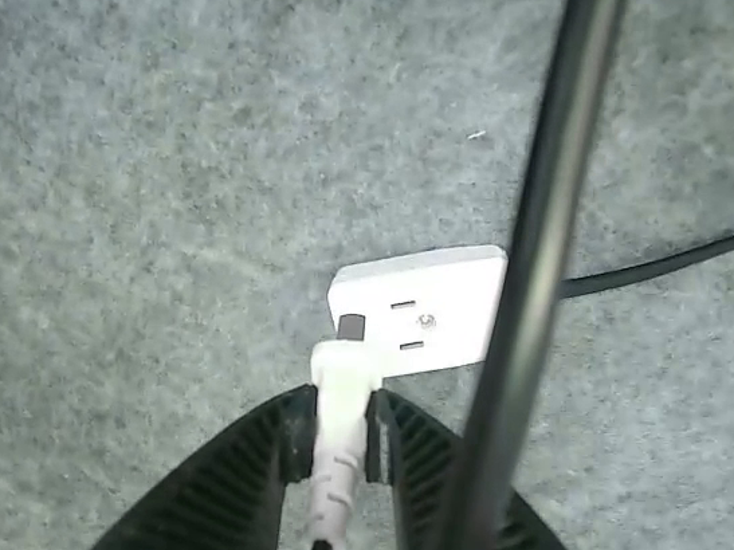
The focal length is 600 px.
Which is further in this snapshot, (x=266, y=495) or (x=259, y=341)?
(x=259, y=341)

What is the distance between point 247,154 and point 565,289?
98mm

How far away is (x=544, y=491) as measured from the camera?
0.202 m

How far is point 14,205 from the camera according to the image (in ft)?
0.612

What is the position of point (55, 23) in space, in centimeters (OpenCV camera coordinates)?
(-8.4, -6.8, 16.5)

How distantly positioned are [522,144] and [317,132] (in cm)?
5.5

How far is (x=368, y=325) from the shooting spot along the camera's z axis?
16.5 centimetres

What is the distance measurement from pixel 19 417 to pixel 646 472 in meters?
0.216

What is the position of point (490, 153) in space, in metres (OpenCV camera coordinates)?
(0.033, -0.033, 0.163)

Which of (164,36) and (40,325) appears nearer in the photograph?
(164,36)

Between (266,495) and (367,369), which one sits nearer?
(266,495)

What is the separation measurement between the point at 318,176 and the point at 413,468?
9.4cm

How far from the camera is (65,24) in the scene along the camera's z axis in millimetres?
164

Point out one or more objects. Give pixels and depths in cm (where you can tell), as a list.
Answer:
- white plug (337, 431): 12.8 cm
- white socket (417, 310): 16.3 cm
- black cable (538, 270)

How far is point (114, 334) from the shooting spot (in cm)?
20.0

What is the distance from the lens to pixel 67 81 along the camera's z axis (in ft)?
0.558

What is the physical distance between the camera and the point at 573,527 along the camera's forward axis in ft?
0.677

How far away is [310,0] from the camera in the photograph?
0.507 ft
